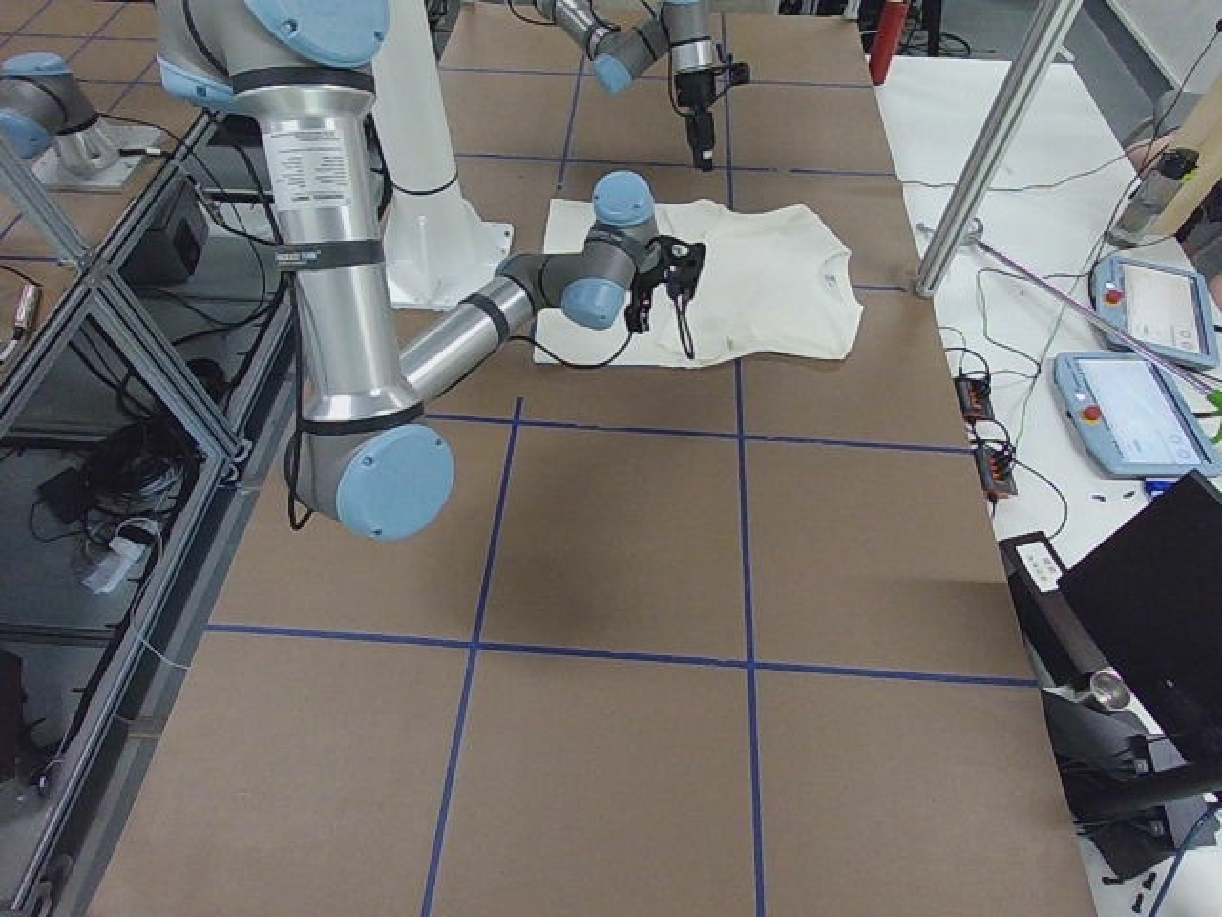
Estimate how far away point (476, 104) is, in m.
1.86
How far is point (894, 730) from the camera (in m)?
0.96
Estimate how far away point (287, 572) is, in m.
1.09
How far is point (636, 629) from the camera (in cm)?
103.6
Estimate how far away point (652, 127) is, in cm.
180.1
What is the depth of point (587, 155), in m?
1.72
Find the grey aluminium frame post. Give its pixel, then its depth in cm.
(1047, 39), 102.7 cm
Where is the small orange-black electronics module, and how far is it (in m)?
(974, 396), 1.378 m
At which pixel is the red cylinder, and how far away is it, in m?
(892, 29), 1.990 m
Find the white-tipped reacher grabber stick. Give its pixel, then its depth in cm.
(976, 232), 169.6 cm
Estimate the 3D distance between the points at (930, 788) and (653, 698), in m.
0.37
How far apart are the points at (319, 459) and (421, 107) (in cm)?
74.7
